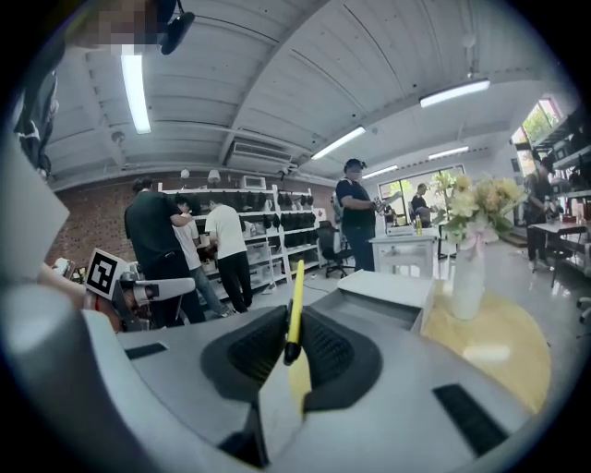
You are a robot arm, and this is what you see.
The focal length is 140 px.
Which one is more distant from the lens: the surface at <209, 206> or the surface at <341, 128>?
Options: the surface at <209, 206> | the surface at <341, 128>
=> the surface at <341, 128>
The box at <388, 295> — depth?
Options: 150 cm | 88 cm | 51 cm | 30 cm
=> 30 cm
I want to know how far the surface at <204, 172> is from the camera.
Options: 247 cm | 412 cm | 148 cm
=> 247 cm
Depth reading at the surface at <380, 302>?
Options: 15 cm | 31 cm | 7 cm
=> 31 cm
